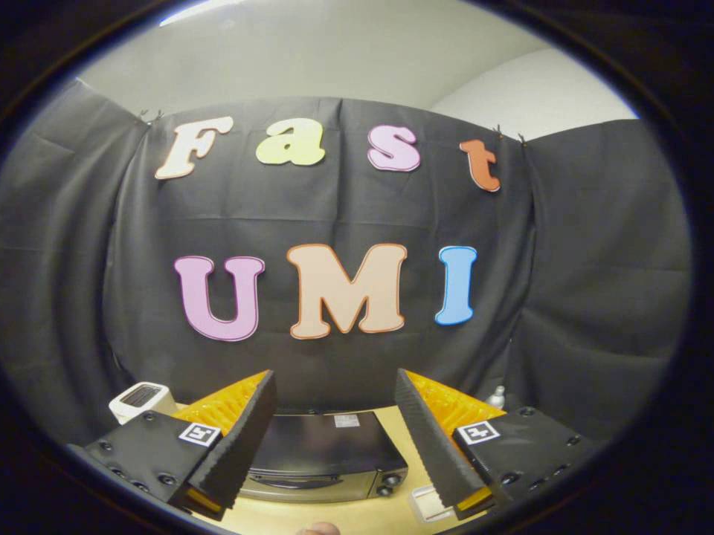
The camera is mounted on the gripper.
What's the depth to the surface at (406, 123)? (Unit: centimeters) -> 81.0 cm.
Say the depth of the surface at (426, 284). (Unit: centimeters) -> 80.3 cm.
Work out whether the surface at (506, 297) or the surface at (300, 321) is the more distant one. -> The surface at (506, 297).
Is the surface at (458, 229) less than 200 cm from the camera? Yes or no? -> Yes.
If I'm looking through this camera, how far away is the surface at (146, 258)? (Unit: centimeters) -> 60.0 cm.
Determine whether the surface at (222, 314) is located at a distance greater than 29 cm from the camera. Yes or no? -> Yes.
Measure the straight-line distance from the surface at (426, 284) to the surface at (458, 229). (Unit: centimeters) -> 26.8 cm.
